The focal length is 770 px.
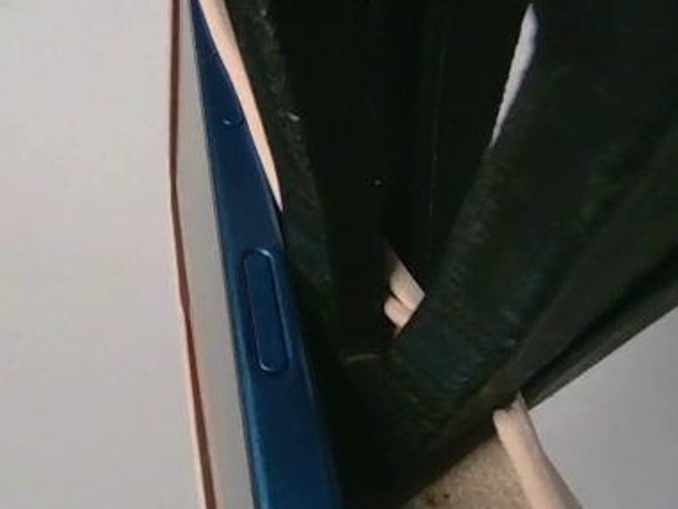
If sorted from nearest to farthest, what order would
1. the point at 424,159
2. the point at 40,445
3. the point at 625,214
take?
the point at 625,214
the point at 424,159
the point at 40,445

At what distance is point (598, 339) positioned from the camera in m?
0.07

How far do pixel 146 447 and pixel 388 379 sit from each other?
0.43m

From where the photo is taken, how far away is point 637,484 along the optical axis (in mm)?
422

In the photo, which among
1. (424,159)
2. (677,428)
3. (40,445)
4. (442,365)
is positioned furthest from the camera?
(40,445)

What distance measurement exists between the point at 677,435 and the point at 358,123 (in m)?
0.39

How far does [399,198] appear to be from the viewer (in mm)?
97

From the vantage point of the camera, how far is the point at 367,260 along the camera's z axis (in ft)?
0.29

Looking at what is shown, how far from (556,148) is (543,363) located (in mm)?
23

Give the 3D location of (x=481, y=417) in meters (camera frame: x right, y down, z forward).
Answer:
(0.013, 0.016, 0.077)

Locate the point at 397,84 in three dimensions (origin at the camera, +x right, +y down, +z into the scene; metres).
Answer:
(0.006, -0.020, 0.094)

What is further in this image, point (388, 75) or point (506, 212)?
point (388, 75)

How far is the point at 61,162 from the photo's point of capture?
1.513 ft

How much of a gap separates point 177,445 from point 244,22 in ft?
1.40

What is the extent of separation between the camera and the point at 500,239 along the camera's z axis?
0.202ft

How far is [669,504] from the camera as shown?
0.42 m

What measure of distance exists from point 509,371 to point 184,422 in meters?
0.43

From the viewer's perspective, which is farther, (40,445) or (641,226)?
(40,445)

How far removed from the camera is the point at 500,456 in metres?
0.08

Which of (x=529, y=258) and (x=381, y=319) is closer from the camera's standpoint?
(x=529, y=258)

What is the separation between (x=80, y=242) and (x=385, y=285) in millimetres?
410

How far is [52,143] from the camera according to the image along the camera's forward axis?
0.46 meters

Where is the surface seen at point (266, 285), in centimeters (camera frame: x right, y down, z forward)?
(-0.9, 0.4, 9.2)
